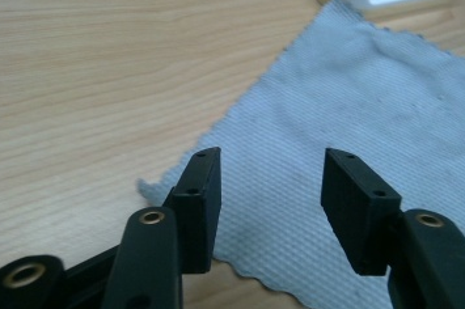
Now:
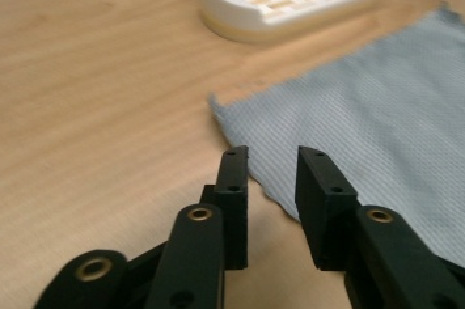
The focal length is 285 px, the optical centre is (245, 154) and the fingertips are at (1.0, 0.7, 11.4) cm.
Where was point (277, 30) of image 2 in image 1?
[376, 10]
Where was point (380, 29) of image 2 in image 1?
[455, 20]
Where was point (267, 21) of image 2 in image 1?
[371, 1]
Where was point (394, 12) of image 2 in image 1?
out of view
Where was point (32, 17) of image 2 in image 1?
out of view
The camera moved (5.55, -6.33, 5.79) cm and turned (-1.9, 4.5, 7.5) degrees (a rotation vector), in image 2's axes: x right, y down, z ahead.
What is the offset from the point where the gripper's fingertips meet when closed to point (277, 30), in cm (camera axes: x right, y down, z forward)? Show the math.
Same point in image 1: (376, 10)
Lens distortion: small
Corrected for the turn = (376, 10) rotated by (1.9, -4.5, -7.5) degrees = (332, -12)
Disparity in x = 332 − 277 = 55 px
Pixels from centre = 332 − 245 = 87 px
Depth = (focal length × move right − pixels from centre × move ahead) / disparity = (285 × 5.55 − 87 × 5.79) / 55 = (1581.75 − 503.73) / 55 = 1078.02 / 55 = 19.6 cm
Right of the camera = (x − centre x) × depth / focal length = (277 − 245) × 19.6 / 285 = 2.2 cm
Down from the camera = (y − centre y) × depth / focal length = (30 − 154) × 19.6 / 285 = -8.5 cm
Offset = (right, down, depth) − fingertips = (2.2, -8.5, 19.6) − (1.0, 0.7, 11.4) = (1.2, -9.2, 8.2) cm
If I closed now, would that point be between the fingertips? no
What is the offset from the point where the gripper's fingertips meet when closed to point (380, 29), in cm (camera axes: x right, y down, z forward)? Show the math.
Same point in image 1: (455, 20)
Lens distortion: small
Corrected for the turn = (455, 20) rotated by (1.9, -4.5, -7.5) degrees = (407, -9)
Disparity in y = -9 − 29 = -38 px
Pixels from centre = -9 − 154 = -163 px
Depth = (focal length × move down − pixels from centre × move ahead) / disparity = (285 × (-6.33) − (-163) × 5.79) / (-38) = (-1804.05 − (-943.77)) / (-38) = -860.28 / (-38) = 22.6 cm
Right of the camera ≈ 10.8 cm
Down from the camera ≈ -10.0 cm
Offset = (right, down, depth) − fingertips = (10.8, -10.0, 22.6) − (1.0, 0.7, 11.4) = (9.8, -10.7, 11.2) cm
If I closed now, would that point be between the fingertips? no
